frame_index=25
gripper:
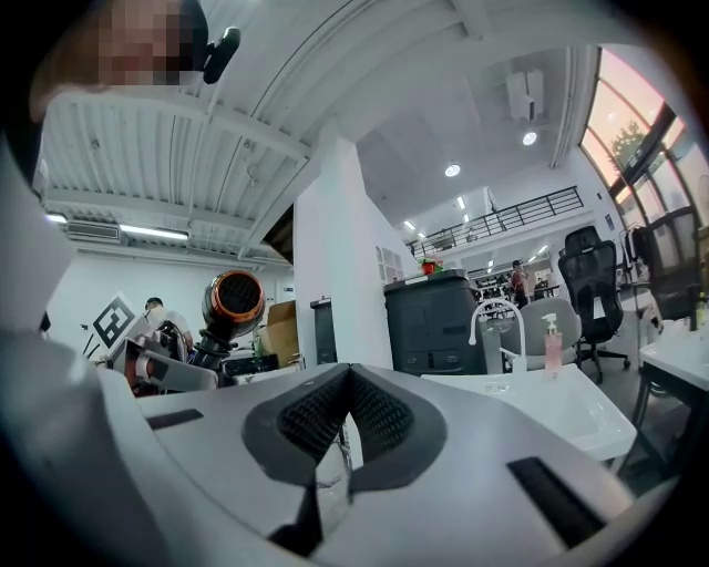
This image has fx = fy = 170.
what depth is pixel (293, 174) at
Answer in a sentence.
It's about 5 ft away.
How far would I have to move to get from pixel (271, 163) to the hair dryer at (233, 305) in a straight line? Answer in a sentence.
The distance is about 7 ft.
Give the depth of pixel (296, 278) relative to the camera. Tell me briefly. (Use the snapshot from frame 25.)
Roughly 6 ft from the viewpoint.
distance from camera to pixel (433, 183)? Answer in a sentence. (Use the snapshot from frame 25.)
I'd estimate 15 ft.
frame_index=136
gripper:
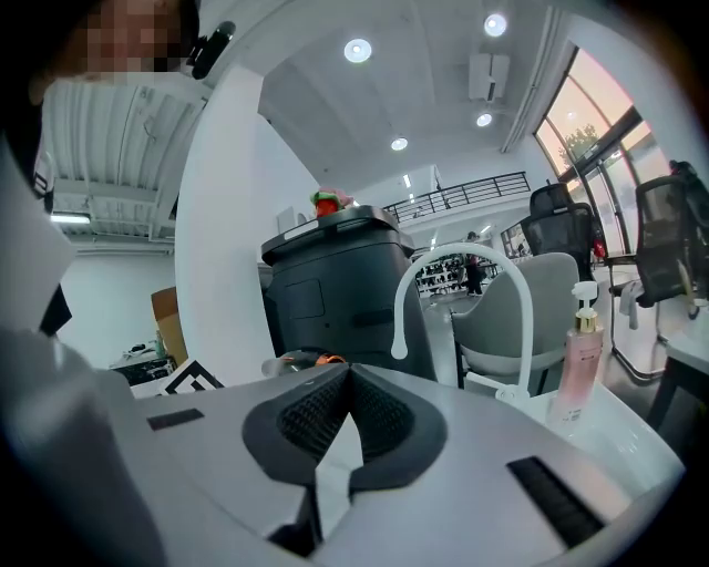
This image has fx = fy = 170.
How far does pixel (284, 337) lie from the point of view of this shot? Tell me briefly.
2 ft or so.
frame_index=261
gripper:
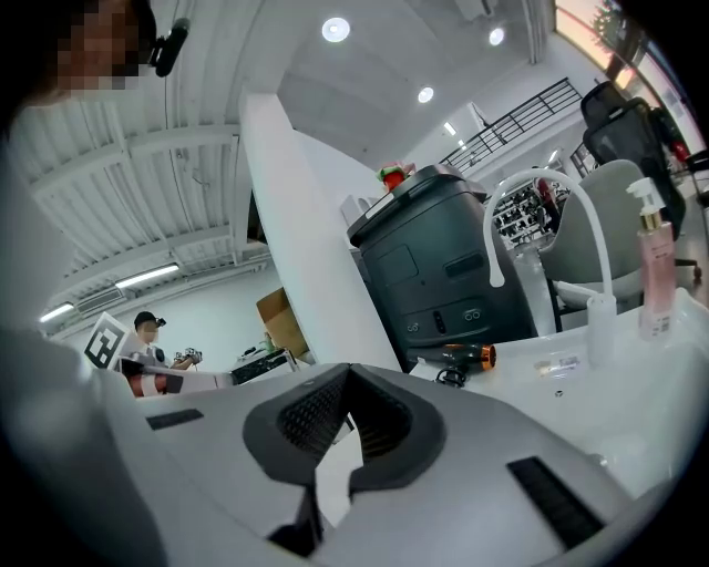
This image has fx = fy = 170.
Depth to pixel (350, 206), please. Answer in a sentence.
The camera is 7 ft from pixel (350, 206).
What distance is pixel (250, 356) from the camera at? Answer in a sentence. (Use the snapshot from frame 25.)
Its depth is about 5 ft.
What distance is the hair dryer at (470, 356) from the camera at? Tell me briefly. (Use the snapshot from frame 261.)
Approximately 1 ft.
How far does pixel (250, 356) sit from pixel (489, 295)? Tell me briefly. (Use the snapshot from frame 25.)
About 22 ft apart.
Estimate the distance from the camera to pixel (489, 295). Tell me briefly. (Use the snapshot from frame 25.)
16 ft or so.
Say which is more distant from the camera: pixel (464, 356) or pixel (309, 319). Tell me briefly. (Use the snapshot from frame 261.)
Probably pixel (309, 319).
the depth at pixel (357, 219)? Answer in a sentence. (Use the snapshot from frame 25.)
It's about 3 ft away.
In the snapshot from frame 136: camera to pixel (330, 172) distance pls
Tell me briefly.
Approximately 16 ft.
